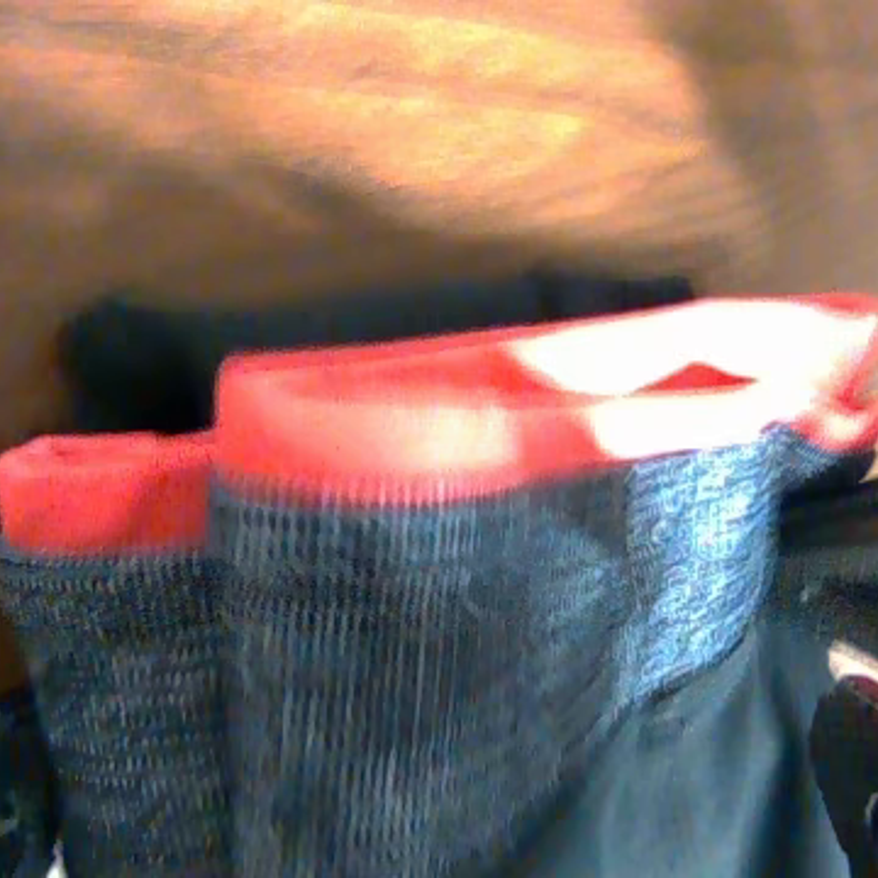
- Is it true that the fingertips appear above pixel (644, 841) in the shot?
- yes
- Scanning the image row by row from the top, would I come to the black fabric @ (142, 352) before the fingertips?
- yes
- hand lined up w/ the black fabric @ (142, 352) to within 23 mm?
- no
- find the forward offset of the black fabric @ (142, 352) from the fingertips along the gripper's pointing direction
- 30 mm
